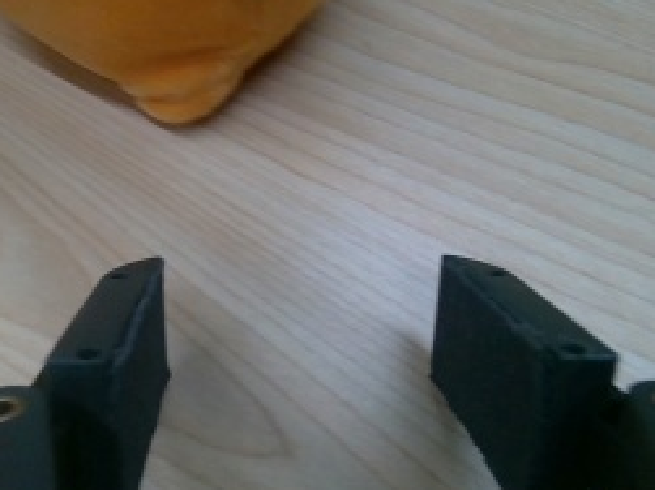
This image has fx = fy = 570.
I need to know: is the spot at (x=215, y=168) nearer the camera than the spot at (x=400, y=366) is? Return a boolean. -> False
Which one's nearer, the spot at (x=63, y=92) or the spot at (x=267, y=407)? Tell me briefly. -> That would be the spot at (x=267, y=407).
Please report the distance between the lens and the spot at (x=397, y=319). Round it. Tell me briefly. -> Roughly 12 centimetres.
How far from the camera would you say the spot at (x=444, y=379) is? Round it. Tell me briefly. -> That's 10 centimetres.
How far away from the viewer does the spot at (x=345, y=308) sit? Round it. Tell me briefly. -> It's roughly 12 centimetres from the lens.
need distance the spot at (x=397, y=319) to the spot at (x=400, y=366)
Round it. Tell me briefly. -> approx 1 centimetre
